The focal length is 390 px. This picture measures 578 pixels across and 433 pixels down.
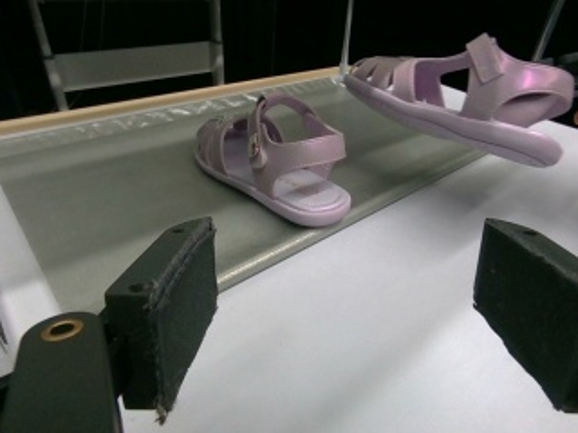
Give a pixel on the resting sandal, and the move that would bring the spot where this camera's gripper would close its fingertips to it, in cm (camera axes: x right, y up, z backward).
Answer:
[279,172], offset (-2.3, 3.7, -15.4)

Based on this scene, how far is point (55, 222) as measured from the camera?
0.281 metres

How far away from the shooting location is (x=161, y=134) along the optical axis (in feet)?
1.317

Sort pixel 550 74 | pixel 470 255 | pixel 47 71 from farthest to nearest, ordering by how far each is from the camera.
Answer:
1. pixel 47 71
2. pixel 470 255
3. pixel 550 74

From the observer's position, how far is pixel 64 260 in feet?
0.823

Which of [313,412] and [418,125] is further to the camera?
[418,125]

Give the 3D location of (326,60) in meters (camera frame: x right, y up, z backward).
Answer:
(0.164, 0.684, -1.706)

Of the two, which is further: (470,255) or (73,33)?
(73,33)

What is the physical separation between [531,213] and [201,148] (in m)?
0.289

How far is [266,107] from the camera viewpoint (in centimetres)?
29.5

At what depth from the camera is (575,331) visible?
2.65 inches

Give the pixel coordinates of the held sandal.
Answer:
(461, 94)

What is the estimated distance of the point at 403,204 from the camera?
32.3cm

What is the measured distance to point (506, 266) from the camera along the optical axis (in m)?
0.087

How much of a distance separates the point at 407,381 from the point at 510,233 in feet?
0.441

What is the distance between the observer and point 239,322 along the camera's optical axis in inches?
8.72

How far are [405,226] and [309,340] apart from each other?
132mm

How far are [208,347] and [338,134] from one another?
0.545ft

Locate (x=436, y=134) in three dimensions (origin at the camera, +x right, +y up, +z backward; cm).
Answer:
(10.7, 6.0, -27.9)
